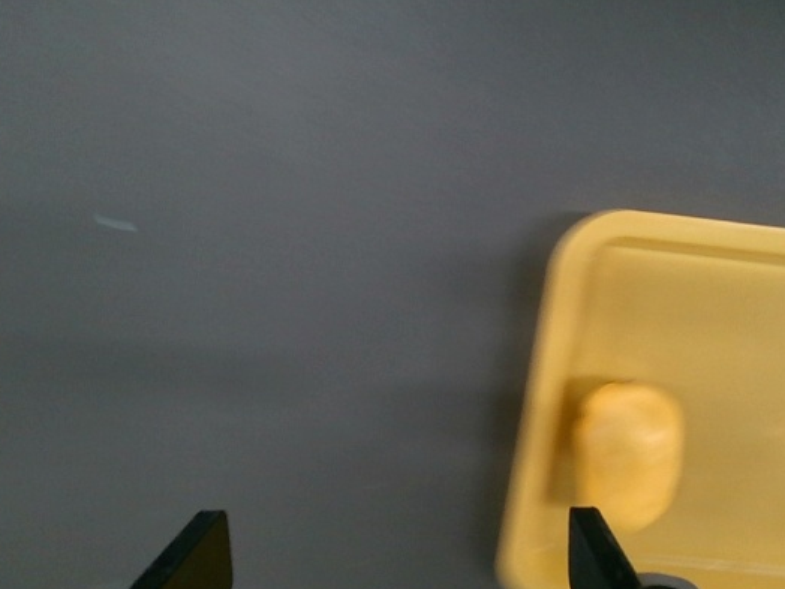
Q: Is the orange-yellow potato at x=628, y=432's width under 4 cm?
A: no
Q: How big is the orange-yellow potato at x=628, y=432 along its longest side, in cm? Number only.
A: 8.9
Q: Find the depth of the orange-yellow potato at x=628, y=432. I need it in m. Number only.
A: 0.321
